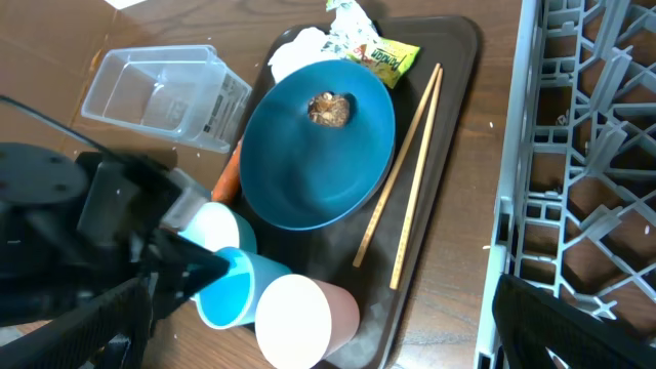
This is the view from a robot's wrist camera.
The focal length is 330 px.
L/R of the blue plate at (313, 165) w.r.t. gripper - left
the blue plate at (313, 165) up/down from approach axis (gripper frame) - 8.2cm down
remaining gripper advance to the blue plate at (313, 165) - 31.4cm
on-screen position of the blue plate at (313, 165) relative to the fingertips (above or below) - above
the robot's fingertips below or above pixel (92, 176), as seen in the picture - below
